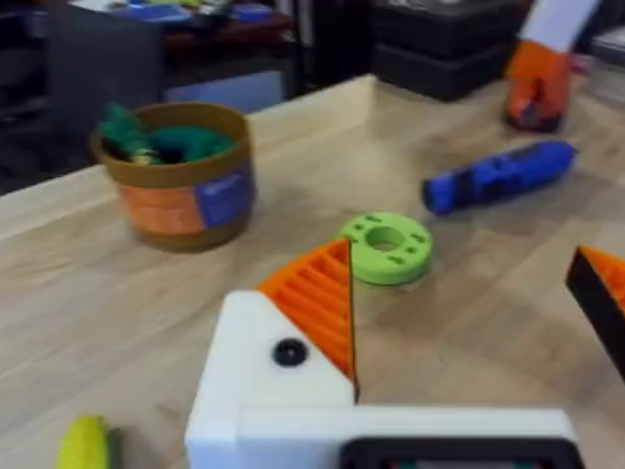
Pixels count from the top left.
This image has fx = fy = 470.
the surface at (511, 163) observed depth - 51 cm
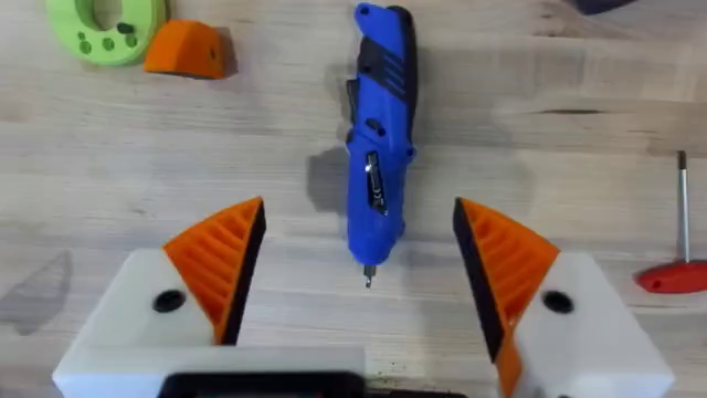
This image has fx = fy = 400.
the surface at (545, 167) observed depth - 35 cm
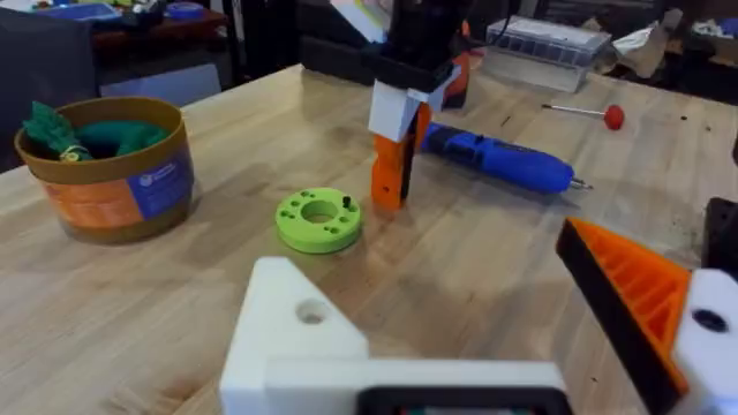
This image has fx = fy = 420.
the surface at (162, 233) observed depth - 42 cm
